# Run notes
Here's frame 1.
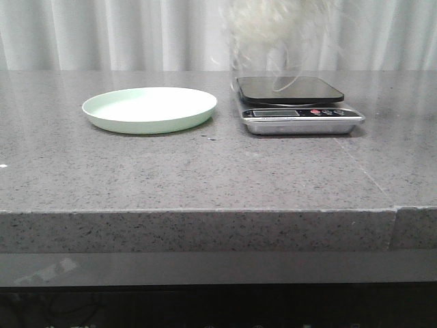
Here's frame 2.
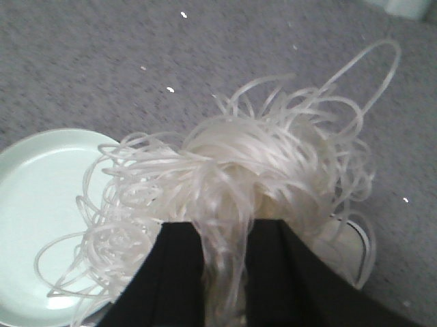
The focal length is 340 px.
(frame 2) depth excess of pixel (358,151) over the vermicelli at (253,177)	21.2 centimetres
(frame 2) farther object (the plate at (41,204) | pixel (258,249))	the plate at (41,204)
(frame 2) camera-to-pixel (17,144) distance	34.2 centimetres
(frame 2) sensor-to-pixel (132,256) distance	16.1 centimetres
